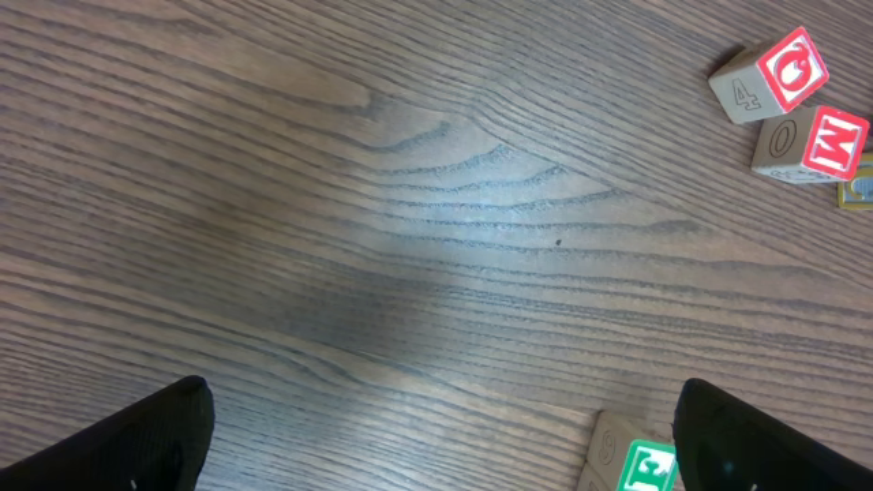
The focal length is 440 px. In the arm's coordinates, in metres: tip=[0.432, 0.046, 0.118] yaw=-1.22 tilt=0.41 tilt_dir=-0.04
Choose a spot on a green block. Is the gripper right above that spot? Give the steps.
Green block: at (659, 456)
Spot straight below the gripper: (395, 295)
Gap right in the picture ≈ 0.127 m
Gap up in the picture ≈ -0.076 m
Picture right, in the arm's axes = (cos(yaw), sin(yaw)) = (cos(-1.22), sin(-1.22)) = (0.344, -0.939)
Picture up, in the arm's axes = (-sin(yaw), cos(yaw)) = (0.939, 0.344)
Move = gap right × picture right + gap up × picture up = 0.127 × (0.344, -0.939) + (-0.076) × (0.939, 0.344) = (-0.028, -0.145) m
Target = tip + move = (0.432, 0.046) + (-0.028, -0.145) = (0.404, -0.099) m
Distance to move = √((-0.028)² + (-0.145)²) = 0.148 m
Lined up (within 0.02 m)? 0.148 ≥ 0.02, so no
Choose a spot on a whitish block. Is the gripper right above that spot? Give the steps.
Whitish block: at (774, 74)
Spot straight below the gripper: (395, 295)
Gap right in the picture ≈ 0.175 m
Gap up in the picture ≈ 0.108 m
Picture right, in the arm's axes = (cos(yaw), sin(yaw)) = (cos(-1.22), sin(-1.22)) = (0.344, -0.939)
Picture up, in the arm's axes = (-sin(yaw), cos(yaw)) = (0.939, 0.344)
Move = gap right × picture right + gap up × picture up = 0.175 × (0.344, -0.939) + 0.108 × (0.939, 0.344) = (0.162, -0.127) m
Target = tip + move = (0.432, 0.046) + (0.162, -0.127) = (0.594, -0.081) m
Distance to move = √(0.162² + (-0.127)²) = 0.206 m
Lined up (within 0.02 m)? 0.206 ≥ 0.02, so no
